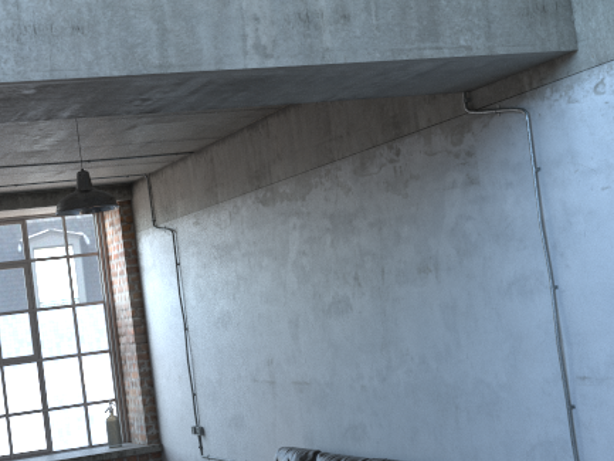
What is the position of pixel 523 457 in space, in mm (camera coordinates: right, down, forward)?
(1336, 1412, 8018)

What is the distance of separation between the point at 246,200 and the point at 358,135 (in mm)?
2288

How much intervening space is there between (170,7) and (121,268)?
887 cm

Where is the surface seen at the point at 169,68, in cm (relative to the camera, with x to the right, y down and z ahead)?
(-68, -79, 615)

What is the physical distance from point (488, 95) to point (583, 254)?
4.14 feet

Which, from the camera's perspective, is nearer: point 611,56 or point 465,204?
point 611,56

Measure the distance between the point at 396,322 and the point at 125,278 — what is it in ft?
19.8

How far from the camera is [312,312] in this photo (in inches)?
415

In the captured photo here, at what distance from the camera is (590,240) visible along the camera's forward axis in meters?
7.25

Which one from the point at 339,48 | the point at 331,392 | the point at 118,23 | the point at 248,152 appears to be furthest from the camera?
the point at 248,152

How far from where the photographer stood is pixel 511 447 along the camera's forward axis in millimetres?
8131

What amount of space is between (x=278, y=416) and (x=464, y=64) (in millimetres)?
5108

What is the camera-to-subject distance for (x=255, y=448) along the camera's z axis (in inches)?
470

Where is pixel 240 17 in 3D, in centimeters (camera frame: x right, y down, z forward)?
(-34, -107, 634)

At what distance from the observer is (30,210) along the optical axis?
14341mm

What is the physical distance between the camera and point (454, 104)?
8.34 m

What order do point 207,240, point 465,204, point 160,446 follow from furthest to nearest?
point 160,446 → point 207,240 → point 465,204

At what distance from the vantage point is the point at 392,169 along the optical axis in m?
9.15

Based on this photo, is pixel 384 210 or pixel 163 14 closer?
pixel 163 14

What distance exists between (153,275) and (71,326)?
154 cm

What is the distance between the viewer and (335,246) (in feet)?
33.0

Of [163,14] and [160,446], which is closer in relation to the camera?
[163,14]

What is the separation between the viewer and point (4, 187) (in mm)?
13494
